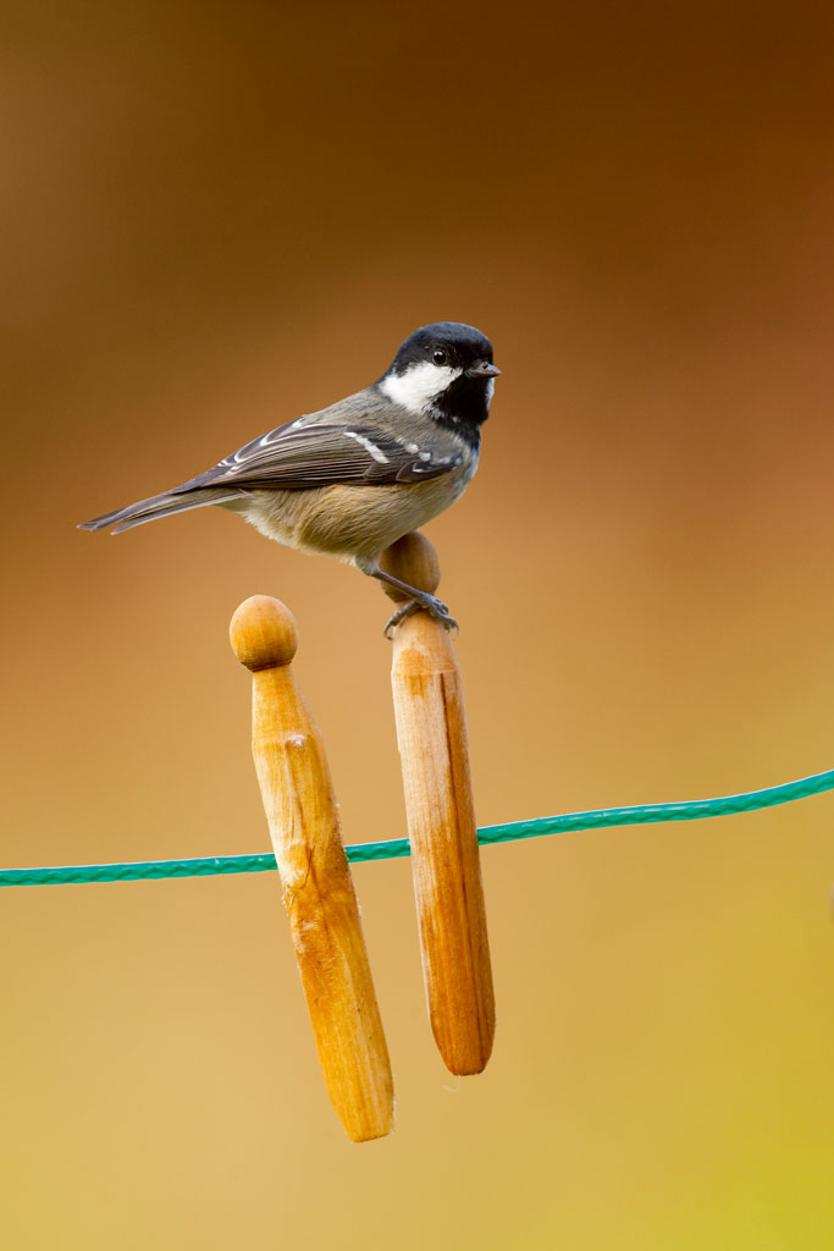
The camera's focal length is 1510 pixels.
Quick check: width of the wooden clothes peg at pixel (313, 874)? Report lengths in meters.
0.012 m
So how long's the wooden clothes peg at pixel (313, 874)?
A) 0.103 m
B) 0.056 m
A) 0.103 m
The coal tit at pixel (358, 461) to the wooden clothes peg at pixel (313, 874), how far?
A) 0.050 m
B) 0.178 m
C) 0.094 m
C) 0.094 m
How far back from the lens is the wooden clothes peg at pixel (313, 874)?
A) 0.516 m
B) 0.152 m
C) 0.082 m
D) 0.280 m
D) 0.280 m
